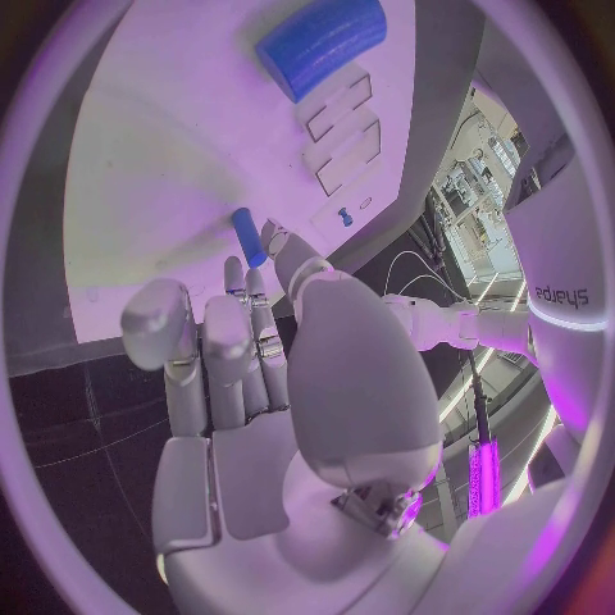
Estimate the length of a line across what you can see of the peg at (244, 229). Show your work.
True size ~ 4.7 cm
Opposite edges: (237, 209), (259, 265)
Apparent size = sqrt((259 - 237)**2 + (265 - 209)**2) = 60 px
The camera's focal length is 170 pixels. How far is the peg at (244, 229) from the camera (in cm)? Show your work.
Distance from the camera = focal length * true size / apparent size = 170 * 4.7 / 60 = 13.3 cm
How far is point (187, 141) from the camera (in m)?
0.070
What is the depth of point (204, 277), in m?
0.188
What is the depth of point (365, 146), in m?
0.125
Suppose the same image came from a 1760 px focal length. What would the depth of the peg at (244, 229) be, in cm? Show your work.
Distance from the camera = focal length * true size / apparent size = 1760 * 4.7 / 60 = 137.9 cm
